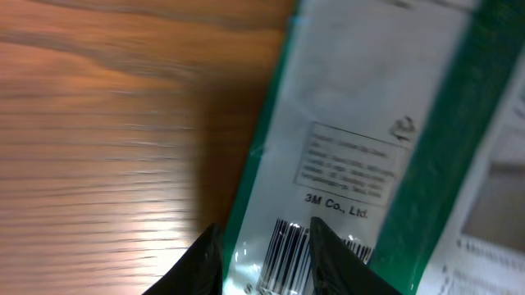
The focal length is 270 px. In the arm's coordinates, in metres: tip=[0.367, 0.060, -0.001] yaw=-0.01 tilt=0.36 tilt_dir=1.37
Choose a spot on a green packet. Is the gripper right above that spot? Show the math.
Green packet: pixel (360, 123)
Spot straight below the gripper: (258, 239)
Error right in the picture ~ 0.036 m
Error up in the picture ~ 0.043 m
Picture right, in the arm's axes = (cos(yaw), sin(yaw)) = (cos(-0.01), sin(-0.01)) = (1.000, -0.010)
Picture up, in the arm's axes = (-sin(yaw), cos(yaw)) = (0.010, 1.000)
Move = error right * picture right + error up * picture up = 0.036 * (1.000, -0.010) + 0.043 * (0.010, 1.000) = (0.036, 0.043) m
Target = tip + move = (0.367, 0.060) + (0.036, 0.043) = (0.403, 0.103) m
Length of the move = sqrt(0.036**2 + 0.043**2) = 0.056 m
Lined up (within 0.02 m)? 0.056 >= 0.02, so no
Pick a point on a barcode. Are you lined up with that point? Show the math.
Barcode: pixel (285, 241)
Spot straight below the gripper: (258, 239)
Error right in the picture ~ 0.010 m
Error up in the picture ~ 0.000 m
Picture right, in the arm's axes = (cos(yaw), sin(yaw)) = (cos(-0.01), sin(-0.01)) = (1.000, -0.010)
Picture up, in the arm's axes = (-sin(yaw), cos(yaw)) = (0.010, 1.000)
Move = error right * picture right + error up * picture up = 0.010 * (1.000, -0.010) + 0.000 * (0.010, 1.000) = (0.010, 0.000) m
Target = tip + move = (0.367, 0.060) + (0.010, 0.000) = (0.377, 0.060) m
Length of the move = sqrt(0.010**2 + 0.000**2) = 0.010 m
Lined up (within 0.02 m)? 0.010 < 0.02, so yes
